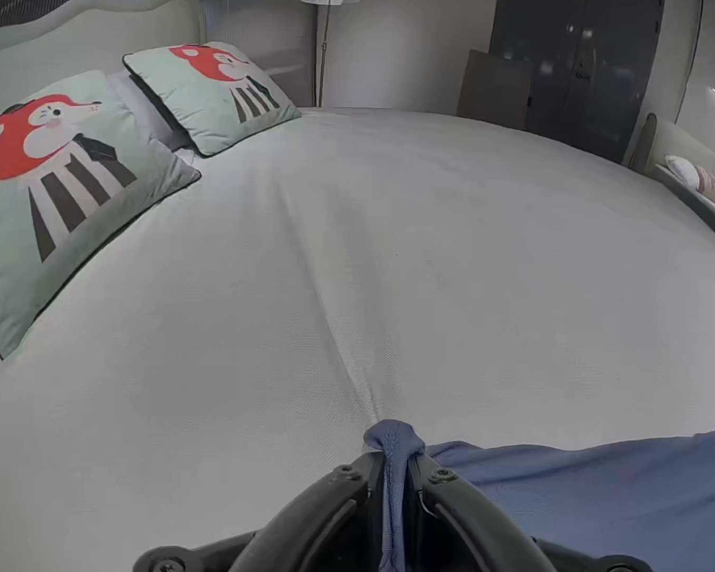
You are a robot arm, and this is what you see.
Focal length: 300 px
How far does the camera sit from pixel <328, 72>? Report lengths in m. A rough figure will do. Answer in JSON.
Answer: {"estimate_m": 2.09}
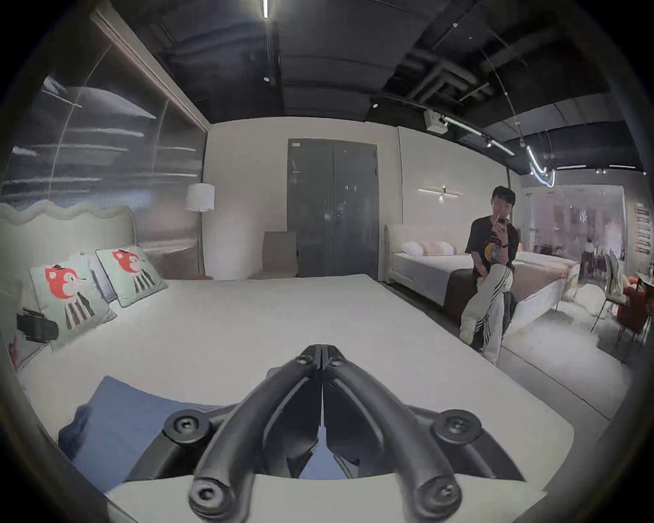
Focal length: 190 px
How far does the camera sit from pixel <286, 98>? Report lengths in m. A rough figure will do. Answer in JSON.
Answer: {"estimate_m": 2.04}
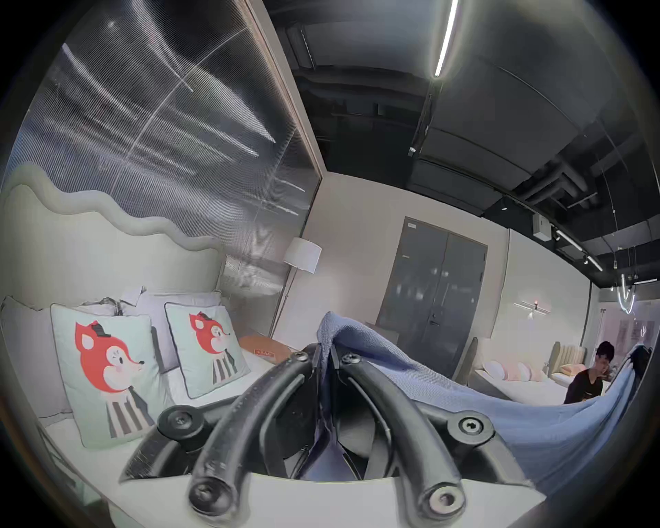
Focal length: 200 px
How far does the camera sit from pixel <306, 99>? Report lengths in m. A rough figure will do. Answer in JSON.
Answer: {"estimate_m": 2.38}
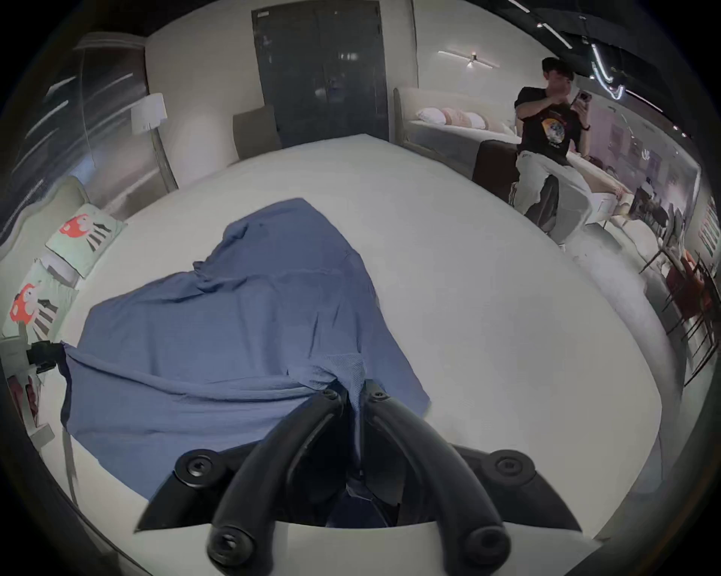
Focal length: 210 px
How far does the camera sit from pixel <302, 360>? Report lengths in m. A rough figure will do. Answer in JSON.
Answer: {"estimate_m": 0.15}
